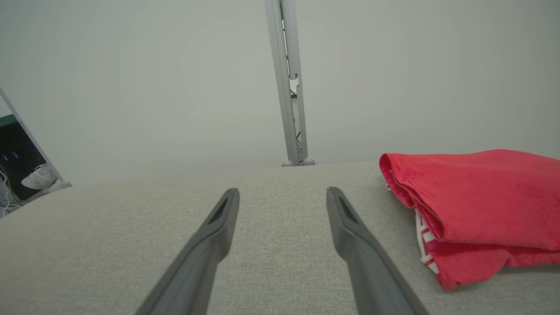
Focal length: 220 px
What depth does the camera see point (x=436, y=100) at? Estimated at 554 mm.
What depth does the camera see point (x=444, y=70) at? Estimated at 519 mm.
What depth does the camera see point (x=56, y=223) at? Estimated at 369 mm.
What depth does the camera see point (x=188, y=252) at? Estimated at 68 mm.
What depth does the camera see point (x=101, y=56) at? Estimated at 597 mm.
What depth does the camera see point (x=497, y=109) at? Estimated at 534 mm.
